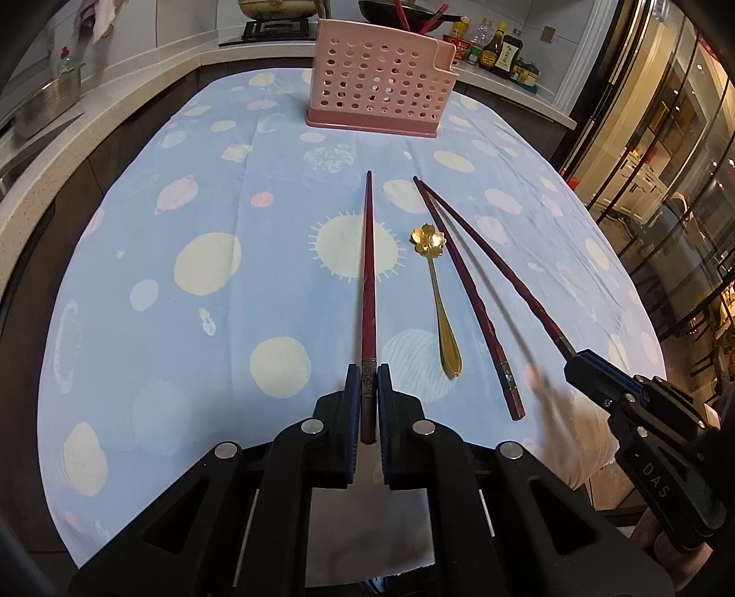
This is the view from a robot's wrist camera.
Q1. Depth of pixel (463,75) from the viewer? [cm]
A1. 62 centimetres.

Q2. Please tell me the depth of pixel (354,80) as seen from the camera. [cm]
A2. 26 centimetres.

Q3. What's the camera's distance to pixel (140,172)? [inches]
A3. 8 inches.

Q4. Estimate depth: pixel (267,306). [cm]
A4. 16 centimetres.

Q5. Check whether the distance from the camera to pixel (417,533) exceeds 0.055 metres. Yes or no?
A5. Yes.

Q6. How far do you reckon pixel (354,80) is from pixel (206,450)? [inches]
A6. 15 inches.

